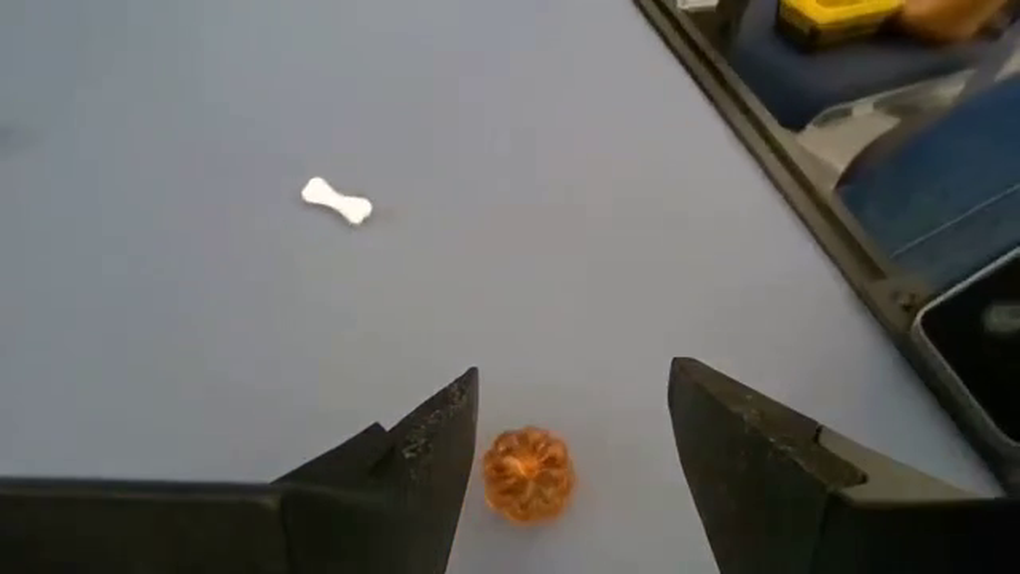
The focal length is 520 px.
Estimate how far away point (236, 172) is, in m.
0.186
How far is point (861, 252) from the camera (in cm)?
18.0
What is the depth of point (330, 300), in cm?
15.8
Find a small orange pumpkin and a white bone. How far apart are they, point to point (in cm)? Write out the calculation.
Small orange pumpkin: at (526, 475), depth: about 12.3 cm
White bone: at (337, 201), depth: about 17.9 cm
Gap across the image: about 9.9 cm
Depth gap = 17.9 - 12.3 = 5.6 cm
Total distance = sqrt(gap across the image^2 + depth gap^2) = sqrt(9.9^2 + 5.6^2) = 11.4 cm
